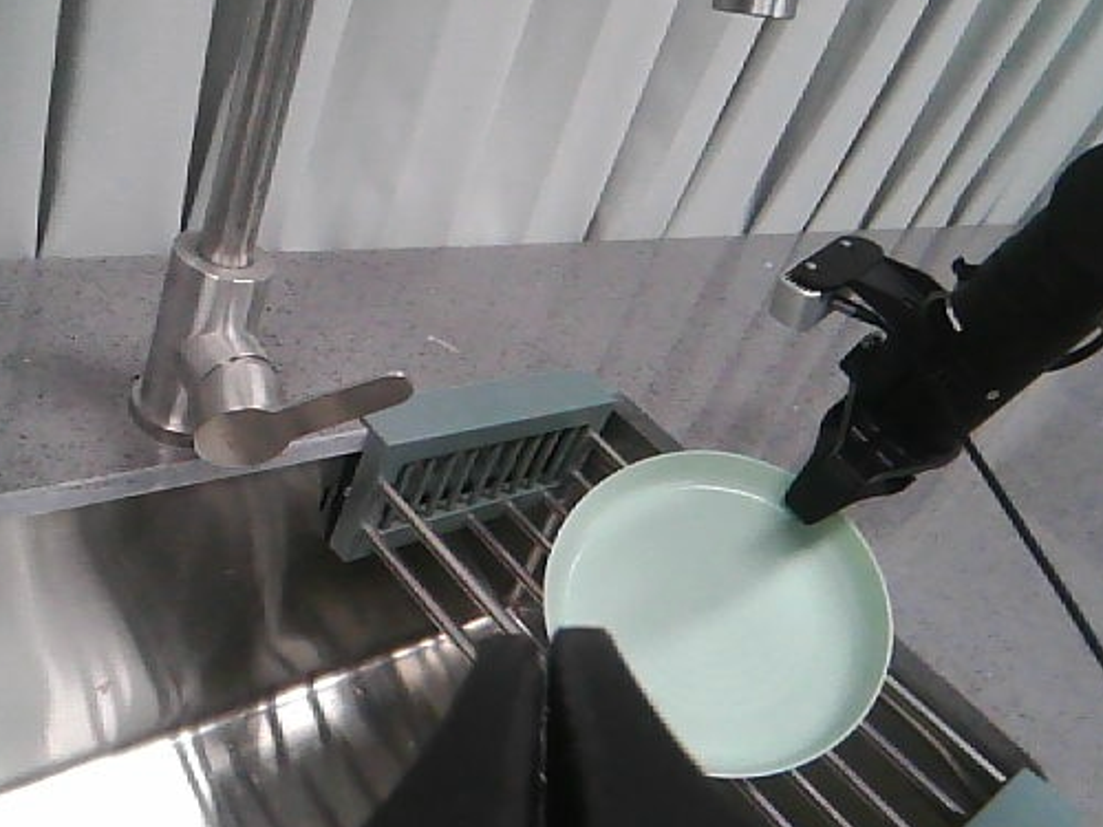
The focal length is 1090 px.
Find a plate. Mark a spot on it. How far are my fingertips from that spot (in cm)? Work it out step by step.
Where the fingertips would meet: pixel (536, 723), depth ≈ 12.0 cm
Plate: pixel (748, 616), depth ≈ 58.6 cm
Ahead = object depth - fingertip depth = 58.6 - 12.0 = 46.6 cm
Right of the fingertips ≈ 11.5 cm
Down from the fingertips ≈ 5.9 cm
Total distance = sqrt(ahead^2 + right^2 + down^2) = sqrt(46.6^2 + 11.5^2 + 5.9^2) = 48.4 cm
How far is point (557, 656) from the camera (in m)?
0.109
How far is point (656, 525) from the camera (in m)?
0.598
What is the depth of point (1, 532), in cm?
45.6
